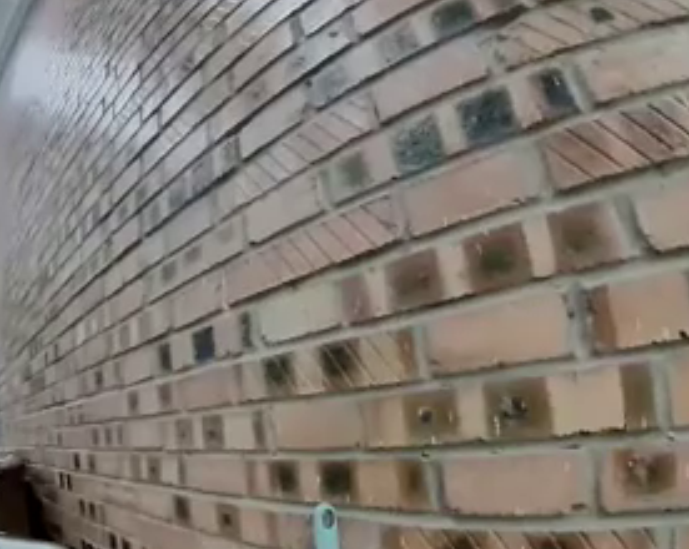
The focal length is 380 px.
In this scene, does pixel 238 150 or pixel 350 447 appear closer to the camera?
pixel 350 447

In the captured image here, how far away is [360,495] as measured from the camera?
12.58 inches

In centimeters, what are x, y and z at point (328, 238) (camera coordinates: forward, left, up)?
(39.5, 1.6, 3.7)

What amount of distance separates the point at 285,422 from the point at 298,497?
0.280 ft

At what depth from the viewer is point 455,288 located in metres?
0.316

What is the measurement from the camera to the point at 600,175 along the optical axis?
0.891 ft

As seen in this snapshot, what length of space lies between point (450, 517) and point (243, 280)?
344 mm

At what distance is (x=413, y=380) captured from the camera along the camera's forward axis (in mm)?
318

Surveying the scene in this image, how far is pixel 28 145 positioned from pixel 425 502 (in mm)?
1985

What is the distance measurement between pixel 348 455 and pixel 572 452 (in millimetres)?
199

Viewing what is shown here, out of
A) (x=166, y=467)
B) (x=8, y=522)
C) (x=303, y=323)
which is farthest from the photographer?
(x=8, y=522)

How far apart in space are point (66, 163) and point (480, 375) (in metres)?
1.208

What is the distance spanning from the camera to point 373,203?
1.227ft

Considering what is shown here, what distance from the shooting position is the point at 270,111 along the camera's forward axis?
0.477 m

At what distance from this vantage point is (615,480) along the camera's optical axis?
8.61 inches

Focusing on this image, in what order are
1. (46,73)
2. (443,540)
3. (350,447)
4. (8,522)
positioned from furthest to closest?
1. (46,73)
2. (8,522)
3. (350,447)
4. (443,540)

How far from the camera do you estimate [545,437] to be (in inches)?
9.94

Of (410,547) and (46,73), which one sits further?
(46,73)

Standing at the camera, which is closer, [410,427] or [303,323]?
[410,427]

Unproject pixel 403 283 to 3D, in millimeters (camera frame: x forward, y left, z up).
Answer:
(342, -52, -7)

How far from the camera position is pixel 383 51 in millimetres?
400

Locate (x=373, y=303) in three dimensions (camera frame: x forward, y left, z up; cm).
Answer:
(35.4, -2.7, -2.6)

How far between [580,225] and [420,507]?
0.865 ft
